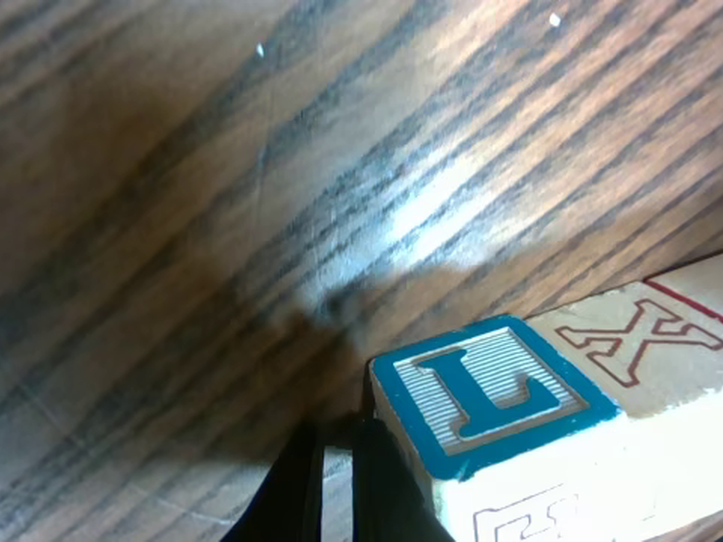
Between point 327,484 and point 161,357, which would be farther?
point 327,484

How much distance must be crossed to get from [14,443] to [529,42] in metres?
0.104

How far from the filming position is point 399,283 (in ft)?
0.282

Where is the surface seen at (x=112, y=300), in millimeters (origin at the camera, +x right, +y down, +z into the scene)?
(-38, 4, 71)

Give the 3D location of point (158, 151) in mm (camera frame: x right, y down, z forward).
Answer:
(-28, -16, 65)

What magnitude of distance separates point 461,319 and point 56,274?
6.8 centimetres

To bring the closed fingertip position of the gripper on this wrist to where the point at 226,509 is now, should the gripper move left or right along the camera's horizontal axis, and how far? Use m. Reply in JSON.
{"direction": "left", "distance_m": 0.020}

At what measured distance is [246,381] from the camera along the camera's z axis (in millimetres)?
85

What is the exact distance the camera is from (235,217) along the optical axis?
0.236ft

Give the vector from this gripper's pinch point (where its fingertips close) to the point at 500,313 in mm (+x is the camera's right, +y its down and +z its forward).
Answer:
(34, -26, 1)

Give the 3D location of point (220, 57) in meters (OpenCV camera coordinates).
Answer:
(-0.018, -0.028, 0.063)

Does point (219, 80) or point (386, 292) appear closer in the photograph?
point (219, 80)

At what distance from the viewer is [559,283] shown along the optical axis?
9.7 cm

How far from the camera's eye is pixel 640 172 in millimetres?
92

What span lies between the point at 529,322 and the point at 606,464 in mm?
30

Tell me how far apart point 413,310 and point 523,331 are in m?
0.020

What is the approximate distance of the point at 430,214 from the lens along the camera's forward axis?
8.2cm

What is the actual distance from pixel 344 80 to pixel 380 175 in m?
0.015

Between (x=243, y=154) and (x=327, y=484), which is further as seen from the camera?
(x=327, y=484)

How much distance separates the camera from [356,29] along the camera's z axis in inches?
2.62

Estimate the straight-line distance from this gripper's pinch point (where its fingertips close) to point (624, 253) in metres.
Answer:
0.070

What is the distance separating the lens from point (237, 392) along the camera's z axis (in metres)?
0.085

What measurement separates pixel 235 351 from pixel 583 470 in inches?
2.21

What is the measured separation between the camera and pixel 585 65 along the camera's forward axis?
7.9 centimetres
